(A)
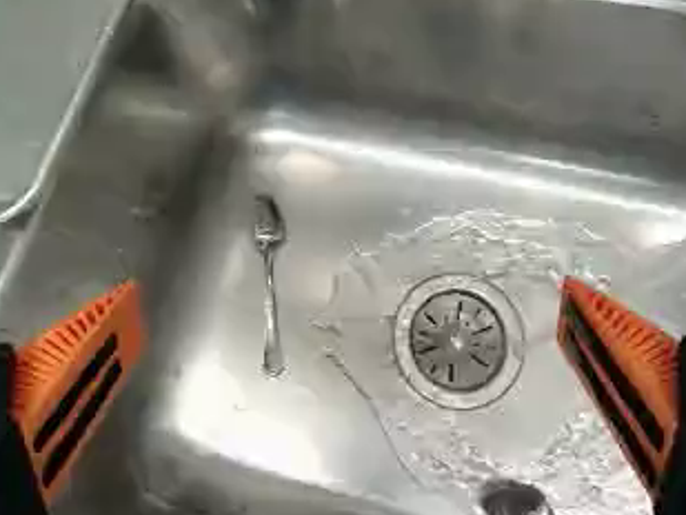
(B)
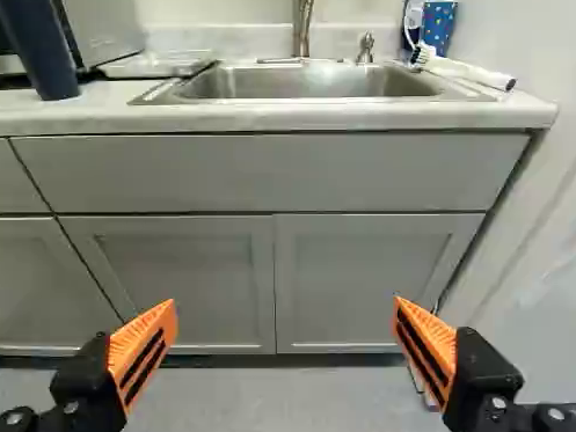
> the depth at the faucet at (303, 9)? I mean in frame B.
about 73.9 cm
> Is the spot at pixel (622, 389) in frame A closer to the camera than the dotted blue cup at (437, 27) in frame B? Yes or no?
yes
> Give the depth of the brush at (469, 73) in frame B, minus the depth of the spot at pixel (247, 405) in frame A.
13.5 cm
